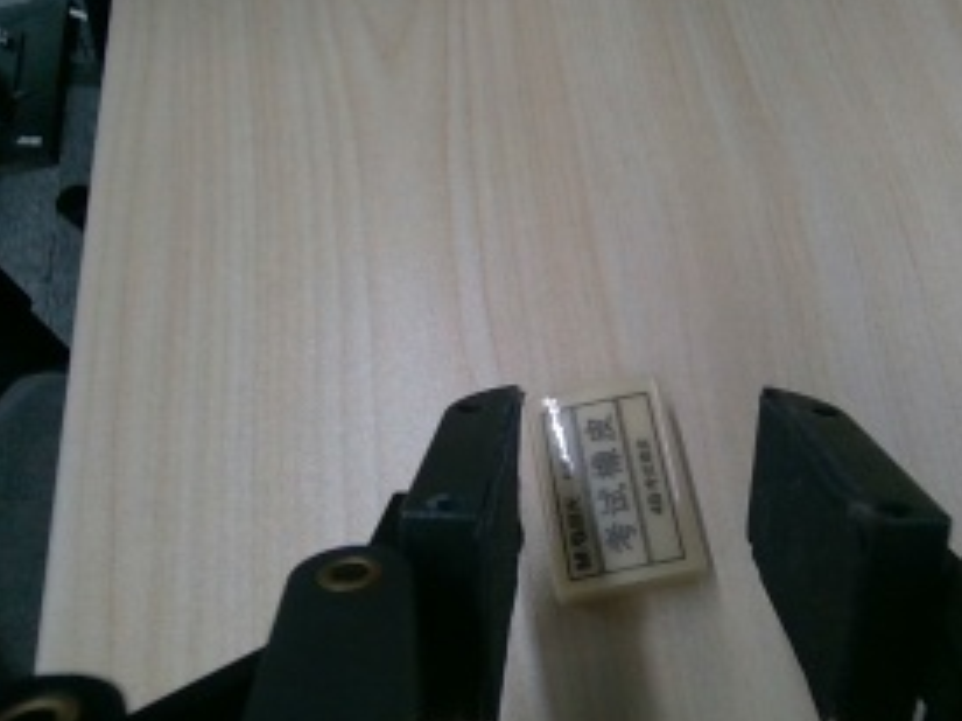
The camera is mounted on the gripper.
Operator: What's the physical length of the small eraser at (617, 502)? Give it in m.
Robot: Approx. 0.032m.
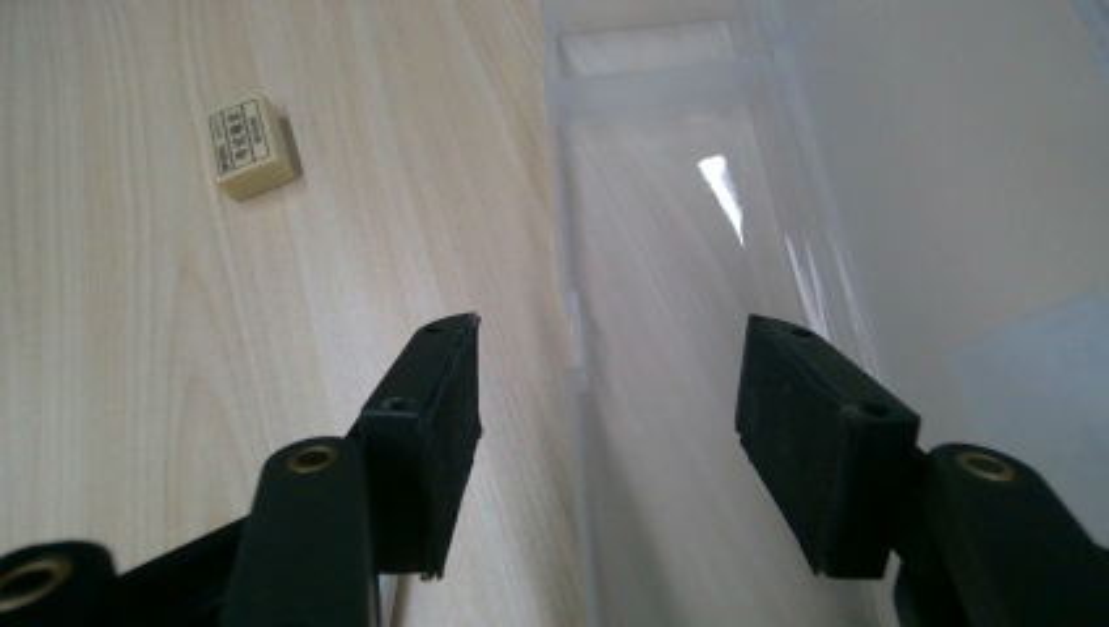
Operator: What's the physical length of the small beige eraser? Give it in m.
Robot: Approx. 0.033m.
